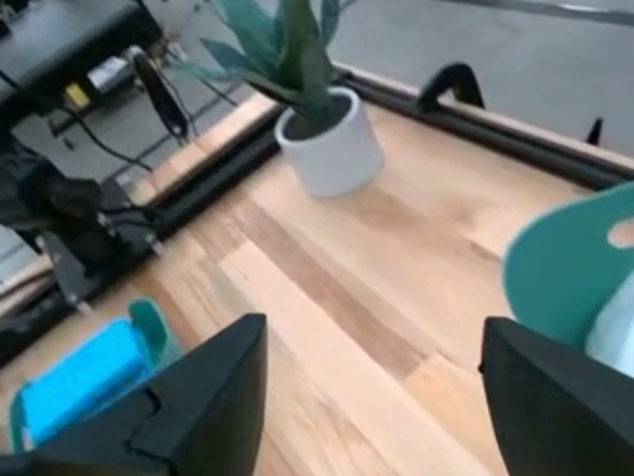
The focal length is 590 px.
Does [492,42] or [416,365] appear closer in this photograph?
[416,365]

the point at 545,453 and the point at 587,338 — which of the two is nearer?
the point at 545,453

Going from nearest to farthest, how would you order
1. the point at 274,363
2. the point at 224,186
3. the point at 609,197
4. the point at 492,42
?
1. the point at 609,197
2. the point at 274,363
3. the point at 224,186
4. the point at 492,42

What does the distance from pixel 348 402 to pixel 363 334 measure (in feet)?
0.201

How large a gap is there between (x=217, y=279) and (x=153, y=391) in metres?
0.553

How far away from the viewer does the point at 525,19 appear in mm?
2489

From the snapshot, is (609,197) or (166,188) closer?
(609,197)

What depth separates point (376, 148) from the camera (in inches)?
24.92

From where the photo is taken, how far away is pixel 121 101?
3.571 m

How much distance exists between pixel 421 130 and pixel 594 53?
1806mm

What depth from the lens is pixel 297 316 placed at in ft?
1.754

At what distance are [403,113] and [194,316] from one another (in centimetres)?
32.6

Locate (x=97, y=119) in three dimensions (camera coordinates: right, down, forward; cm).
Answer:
(-132.4, -71.4, 358.2)

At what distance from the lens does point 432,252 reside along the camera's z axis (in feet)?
1.707

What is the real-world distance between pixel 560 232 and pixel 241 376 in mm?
290

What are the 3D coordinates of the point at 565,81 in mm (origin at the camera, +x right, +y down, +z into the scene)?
(878, -552, 2080)

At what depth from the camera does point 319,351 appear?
1.630 feet

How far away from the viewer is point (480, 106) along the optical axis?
2.237ft

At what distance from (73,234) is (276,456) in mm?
371

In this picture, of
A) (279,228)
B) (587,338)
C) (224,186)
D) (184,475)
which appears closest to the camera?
(184,475)

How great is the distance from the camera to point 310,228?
61.4cm

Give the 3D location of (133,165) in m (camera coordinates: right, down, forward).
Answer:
(-0.903, -0.359, 2.933)

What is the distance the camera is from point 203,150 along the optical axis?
0.831 metres
